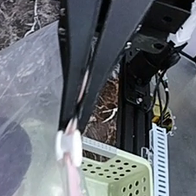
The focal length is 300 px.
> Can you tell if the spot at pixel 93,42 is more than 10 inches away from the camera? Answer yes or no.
no
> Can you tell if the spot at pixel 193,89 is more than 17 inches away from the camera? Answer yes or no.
yes
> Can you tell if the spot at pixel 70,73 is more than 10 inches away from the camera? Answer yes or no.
no
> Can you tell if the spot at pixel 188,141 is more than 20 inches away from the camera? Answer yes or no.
yes
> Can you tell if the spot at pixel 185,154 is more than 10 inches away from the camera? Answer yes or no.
yes
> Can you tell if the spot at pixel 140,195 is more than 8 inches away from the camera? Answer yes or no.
yes
